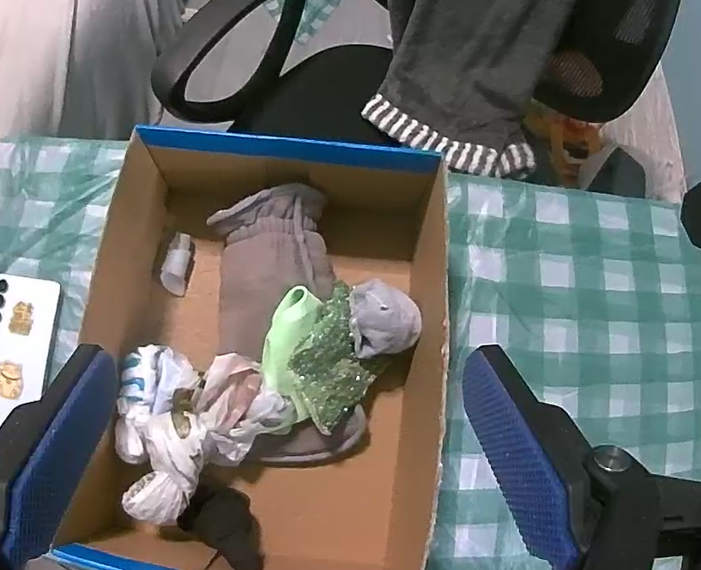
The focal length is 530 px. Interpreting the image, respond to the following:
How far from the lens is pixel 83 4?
0.830 meters

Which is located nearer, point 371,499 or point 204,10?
point 371,499

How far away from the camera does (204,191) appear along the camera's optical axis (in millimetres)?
434

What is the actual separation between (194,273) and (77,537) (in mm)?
238

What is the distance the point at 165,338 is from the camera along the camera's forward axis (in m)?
0.416

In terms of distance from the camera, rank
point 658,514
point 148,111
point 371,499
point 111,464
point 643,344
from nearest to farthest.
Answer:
point 658,514 → point 111,464 → point 371,499 → point 643,344 → point 148,111

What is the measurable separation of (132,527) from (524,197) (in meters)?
0.449

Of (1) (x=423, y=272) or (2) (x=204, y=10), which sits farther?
(2) (x=204, y=10)

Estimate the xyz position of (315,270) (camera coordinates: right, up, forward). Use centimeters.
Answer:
(-2.7, 1.1, 40.2)

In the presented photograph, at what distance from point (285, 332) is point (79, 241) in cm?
22.8

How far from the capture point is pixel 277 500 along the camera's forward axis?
1.278ft

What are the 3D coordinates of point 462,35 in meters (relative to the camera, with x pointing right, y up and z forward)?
(0.163, 0.338, 0.660)

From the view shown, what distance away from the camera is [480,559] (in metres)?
0.387

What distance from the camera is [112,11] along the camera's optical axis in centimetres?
90.9

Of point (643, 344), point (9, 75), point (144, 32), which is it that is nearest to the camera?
point (643, 344)

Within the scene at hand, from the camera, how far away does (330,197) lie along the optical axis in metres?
0.423

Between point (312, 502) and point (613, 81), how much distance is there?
588 millimetres

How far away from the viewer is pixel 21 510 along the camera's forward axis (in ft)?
0.240

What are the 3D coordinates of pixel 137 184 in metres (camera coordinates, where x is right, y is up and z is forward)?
(-0.159, 0.073, 0.366)

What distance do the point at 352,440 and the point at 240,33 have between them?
1302 mm

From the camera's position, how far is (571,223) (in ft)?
1.554

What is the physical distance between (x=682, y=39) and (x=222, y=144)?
0.968 metres

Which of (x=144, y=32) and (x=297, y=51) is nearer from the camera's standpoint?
(x=144, y=32)
